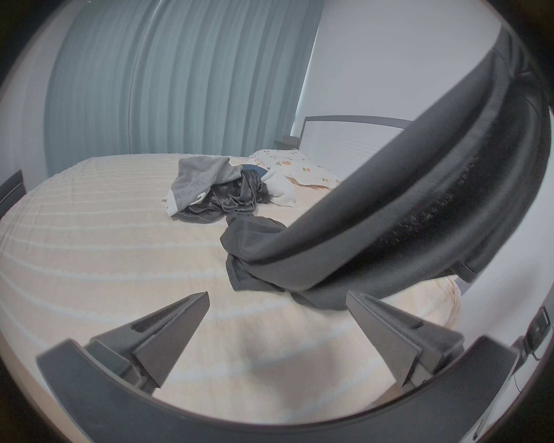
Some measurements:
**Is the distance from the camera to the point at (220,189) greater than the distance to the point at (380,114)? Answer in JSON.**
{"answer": false}

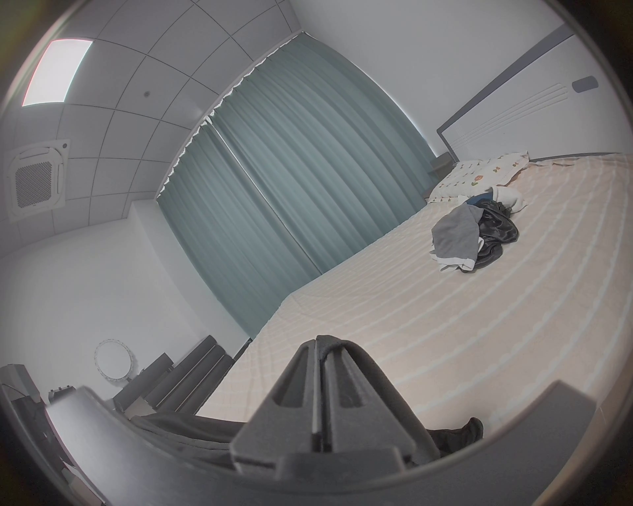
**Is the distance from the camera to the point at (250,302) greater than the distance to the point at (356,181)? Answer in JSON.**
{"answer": true}

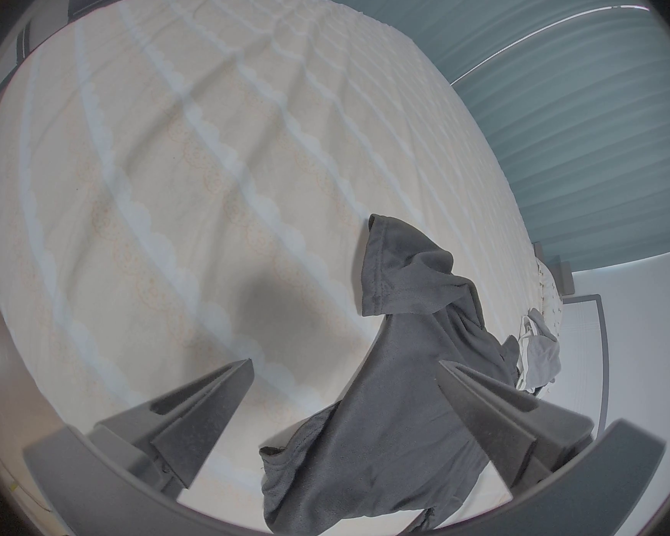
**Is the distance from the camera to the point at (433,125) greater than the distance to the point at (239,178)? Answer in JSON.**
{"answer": true}

